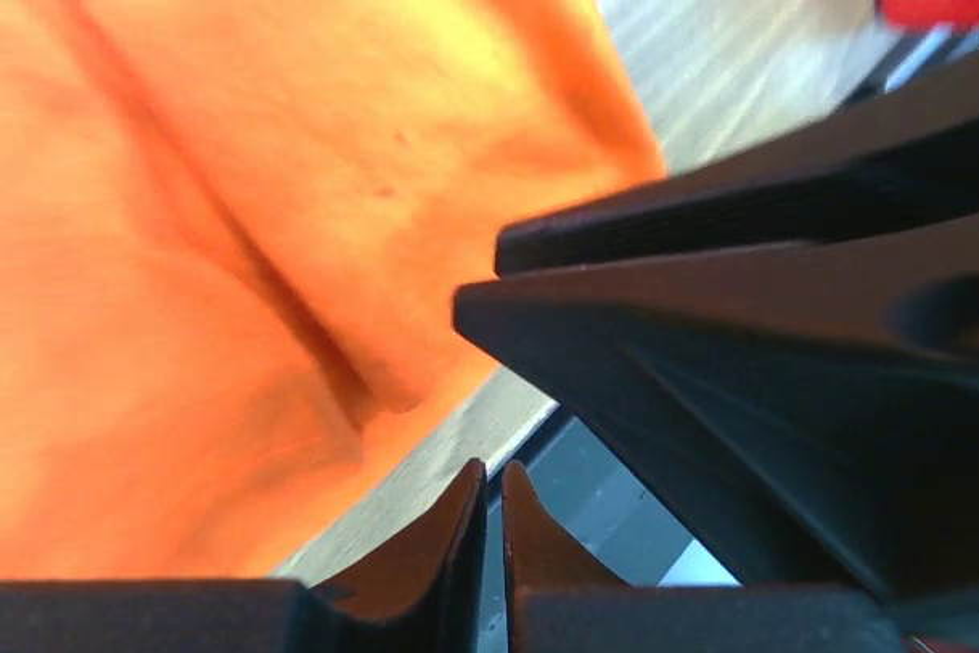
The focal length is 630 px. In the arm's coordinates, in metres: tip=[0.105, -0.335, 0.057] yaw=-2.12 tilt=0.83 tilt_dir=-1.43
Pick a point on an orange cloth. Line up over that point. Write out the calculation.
Orange cloth: at (254, 192)
Spot straight below the gripper: (491, 473)
Error right in the picture ≈ -0.031 m
Error up in the picture ≈ 0.063 m
Picture right, in the arm's axes = (cos(yaw), sin(yaw)) = (cos(-2.12), sin(-2.12)) = (-0.522, -0.853)
Picture up, in the arm's axes = (-sin(yaw), cos(yaw)) = (0.853, -0.522)
Move = error right × picture right + error up × picture up = -0.031 × (-0.522, -0.853) + 0.063 × (0.853, -0.522) = (0.070, -0.006) m
Goal = tip + move = (0.105, -0.335) + (0.070, -0.006) = (0.175, -0.341) m
Distance to move = √(0.070² + (-0.006)²) = 0.070 m
Lined up before the move (within 0.02 m)? 0.070 ≥ 0.02, so no
